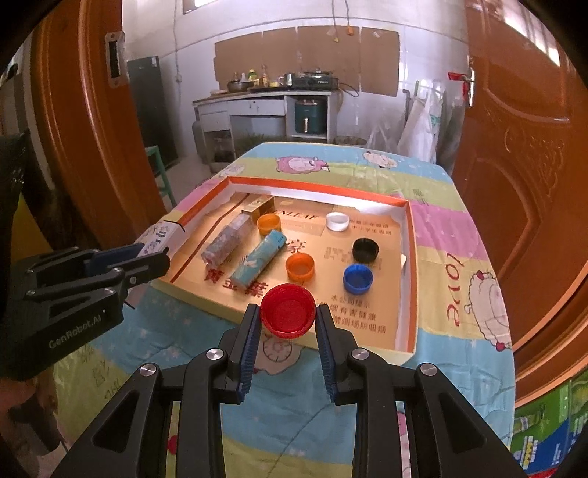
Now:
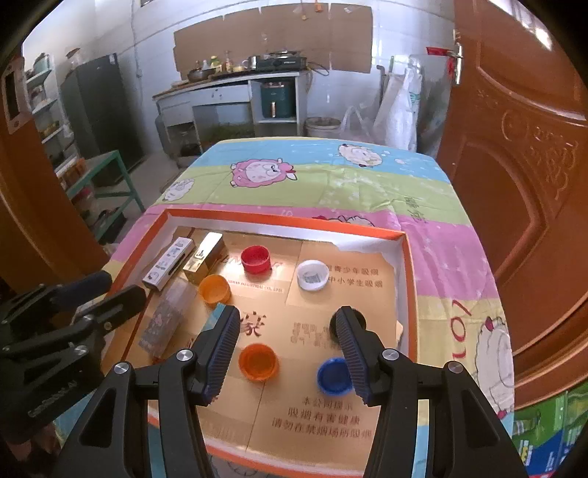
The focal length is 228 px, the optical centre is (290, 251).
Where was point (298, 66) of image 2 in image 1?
[330, 85]
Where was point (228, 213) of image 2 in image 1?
[279, 181]
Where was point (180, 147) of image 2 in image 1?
[214, 153]
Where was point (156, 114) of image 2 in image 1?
[194, 119]
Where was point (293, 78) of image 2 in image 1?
[325, 97]
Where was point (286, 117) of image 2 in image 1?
[317, 134]
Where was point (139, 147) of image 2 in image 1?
[174, 149]
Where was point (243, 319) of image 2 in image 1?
[289, 243]
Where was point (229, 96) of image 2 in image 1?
[266, 109]
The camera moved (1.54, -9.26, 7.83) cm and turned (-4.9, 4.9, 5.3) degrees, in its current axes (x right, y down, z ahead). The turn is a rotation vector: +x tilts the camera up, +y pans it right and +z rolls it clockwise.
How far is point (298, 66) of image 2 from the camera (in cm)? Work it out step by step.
Match in image 1: (330, 85)
Lens distortion: too large to triangulate
Depth: about 107.5 cm
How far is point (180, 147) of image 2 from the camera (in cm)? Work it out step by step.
Match in image 1: (214, 153)
Lens distortion: too large to triangulate
Depth: about 175.6 cm
